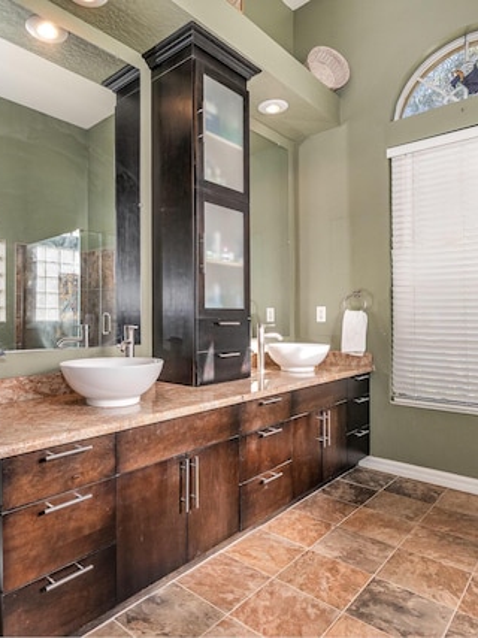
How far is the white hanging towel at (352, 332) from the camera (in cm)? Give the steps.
Endpoints: (355, 310), (353, 355)
Real size ≈ 32.2 cm
Apparent size = √((355 - 353)² + (355 - 310)²) = 45 px
Focal length ≈ 440 px
Depth = focal length × real size / apparent size = 440 × 32.2 / 45 = 314.8 cm
